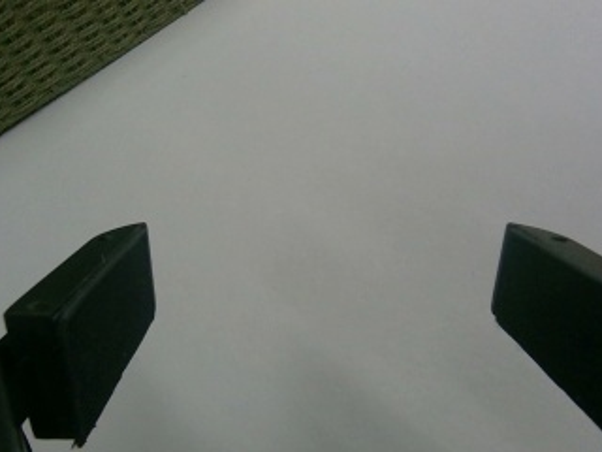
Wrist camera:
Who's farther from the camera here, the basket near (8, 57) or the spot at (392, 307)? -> the basket near (8, 57)
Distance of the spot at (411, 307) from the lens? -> around 20.9cm
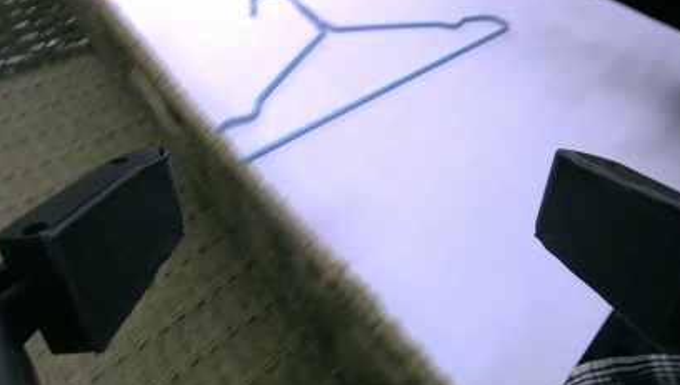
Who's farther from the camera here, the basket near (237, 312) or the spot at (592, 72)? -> the spot at (592, 72)
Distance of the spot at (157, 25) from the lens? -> around 34.9cm
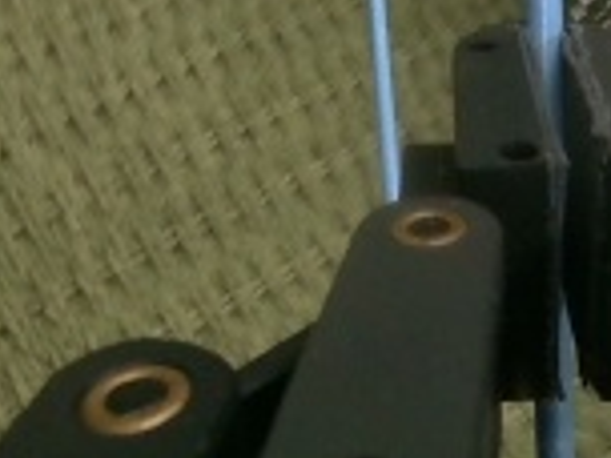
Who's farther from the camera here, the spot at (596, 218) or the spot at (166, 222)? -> the spot at (166, 222)
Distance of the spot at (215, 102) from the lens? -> around 28.8cm
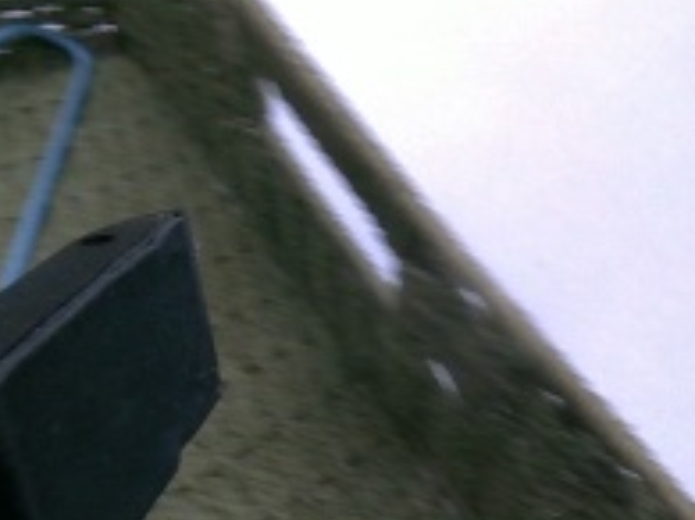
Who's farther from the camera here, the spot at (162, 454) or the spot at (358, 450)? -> the spot at (358, 450)
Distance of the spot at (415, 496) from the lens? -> around 25.3cm
